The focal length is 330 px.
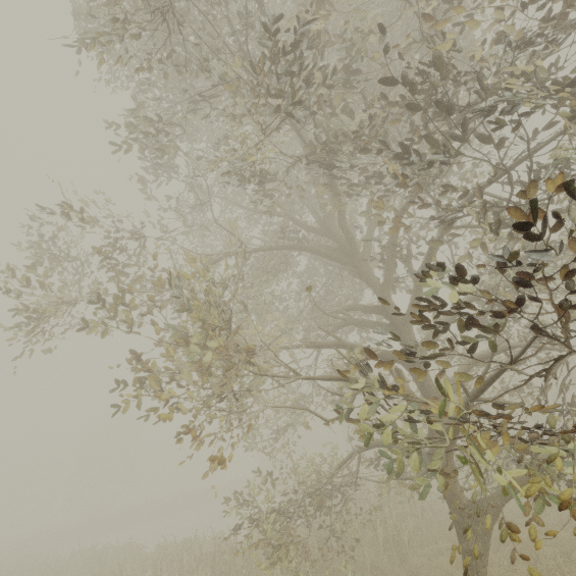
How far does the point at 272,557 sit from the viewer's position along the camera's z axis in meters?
8.38

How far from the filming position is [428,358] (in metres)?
3.50

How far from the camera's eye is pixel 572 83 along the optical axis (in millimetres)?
3363

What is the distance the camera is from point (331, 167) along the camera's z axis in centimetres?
586

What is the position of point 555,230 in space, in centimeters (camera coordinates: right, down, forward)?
(214, -46, 258)

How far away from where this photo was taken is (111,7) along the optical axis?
3.41 m

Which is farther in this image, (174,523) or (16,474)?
(16,474)

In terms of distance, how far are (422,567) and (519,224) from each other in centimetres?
1229

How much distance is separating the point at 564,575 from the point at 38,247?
14294mm

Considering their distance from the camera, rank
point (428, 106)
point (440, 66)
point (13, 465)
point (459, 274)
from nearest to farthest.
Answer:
point (459, 274)
point (440, 66)
point (428, 106)
point (13, 465)

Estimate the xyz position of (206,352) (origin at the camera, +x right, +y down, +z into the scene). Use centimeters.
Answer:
(-126, 99, 509)

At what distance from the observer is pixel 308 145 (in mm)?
6658

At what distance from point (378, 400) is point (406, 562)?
10.7 m

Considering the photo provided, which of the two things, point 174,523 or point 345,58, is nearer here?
point 345,58

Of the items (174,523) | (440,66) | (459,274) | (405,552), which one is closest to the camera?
(459,274)

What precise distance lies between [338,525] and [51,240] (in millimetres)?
13062

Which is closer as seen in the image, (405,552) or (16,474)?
(405,552)

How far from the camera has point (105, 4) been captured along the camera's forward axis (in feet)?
10.9

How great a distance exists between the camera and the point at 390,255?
7.77 metres
